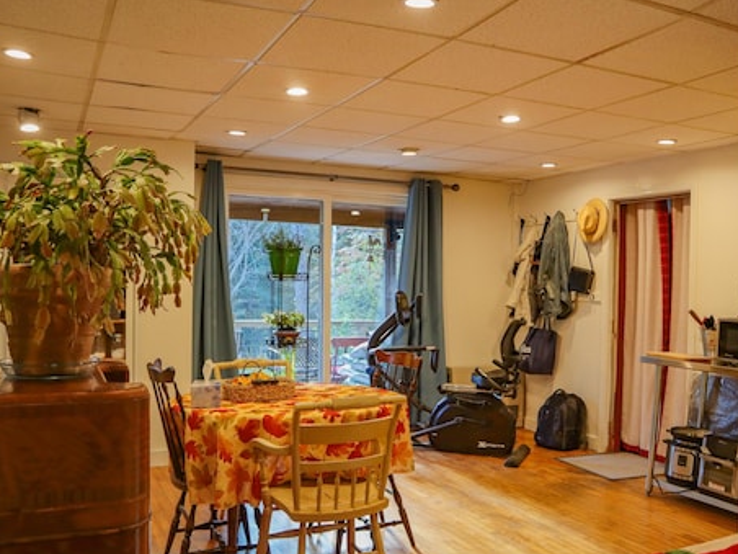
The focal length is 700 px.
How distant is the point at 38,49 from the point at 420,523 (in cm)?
302

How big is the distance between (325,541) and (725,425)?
113 inches

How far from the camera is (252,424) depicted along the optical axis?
2.96 meters

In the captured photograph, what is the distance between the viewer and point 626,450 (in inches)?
227

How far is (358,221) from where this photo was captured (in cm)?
648

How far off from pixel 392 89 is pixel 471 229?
3.27 meters

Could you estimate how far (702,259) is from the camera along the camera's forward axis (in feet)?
16.5

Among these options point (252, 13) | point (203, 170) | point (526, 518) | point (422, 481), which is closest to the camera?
point (252, 13)

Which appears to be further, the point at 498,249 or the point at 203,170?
the point at 498,249

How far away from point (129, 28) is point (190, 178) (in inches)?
95.8

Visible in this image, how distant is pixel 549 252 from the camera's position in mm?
6274

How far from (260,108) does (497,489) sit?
9.31 feet

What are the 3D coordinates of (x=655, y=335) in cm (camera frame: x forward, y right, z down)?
(552, 229, 47)

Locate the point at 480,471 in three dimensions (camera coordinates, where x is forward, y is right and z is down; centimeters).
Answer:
(501, 81, 141)

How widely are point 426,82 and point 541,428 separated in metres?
3.48

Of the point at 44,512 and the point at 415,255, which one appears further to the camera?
the point at 415,255

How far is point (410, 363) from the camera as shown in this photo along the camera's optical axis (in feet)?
14.0

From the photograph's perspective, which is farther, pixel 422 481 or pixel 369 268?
pixel 369 268

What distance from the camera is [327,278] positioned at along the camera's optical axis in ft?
20.4

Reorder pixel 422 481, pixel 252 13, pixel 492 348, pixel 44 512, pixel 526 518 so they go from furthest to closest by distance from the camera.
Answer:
pixel 492 348, pixel 422 481, pixel 526 518, pixel 252 13, pixel 44 512

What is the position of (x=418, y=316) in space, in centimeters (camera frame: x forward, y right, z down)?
(634, 46, 36)

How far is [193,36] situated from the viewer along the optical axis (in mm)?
2892

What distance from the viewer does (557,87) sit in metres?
3.51
